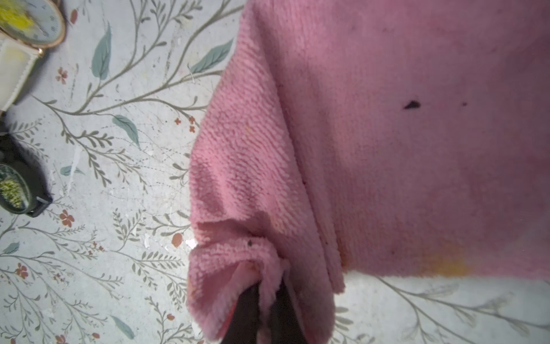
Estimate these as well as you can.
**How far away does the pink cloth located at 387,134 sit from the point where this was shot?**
Approximately 8.8 cm

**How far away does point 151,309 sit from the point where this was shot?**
Approximately 14.8 cm

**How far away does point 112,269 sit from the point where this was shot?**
Approximately 15.1 cm

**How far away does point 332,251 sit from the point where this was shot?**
Approximately 9.9 cm

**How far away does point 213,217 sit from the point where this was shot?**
Approximately 10.0 cm

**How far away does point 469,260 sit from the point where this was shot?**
Approximately 8.9 cm

